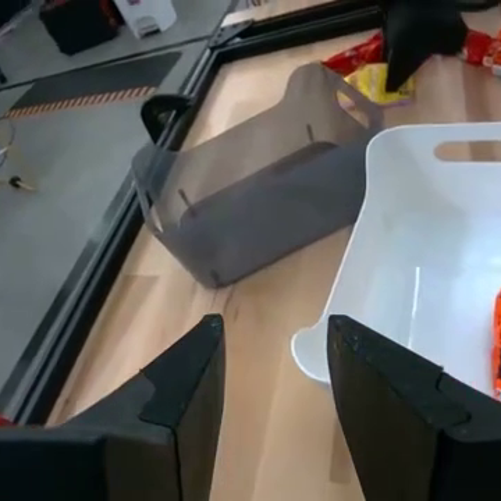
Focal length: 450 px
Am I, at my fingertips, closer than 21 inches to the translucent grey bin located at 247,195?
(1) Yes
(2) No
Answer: 1
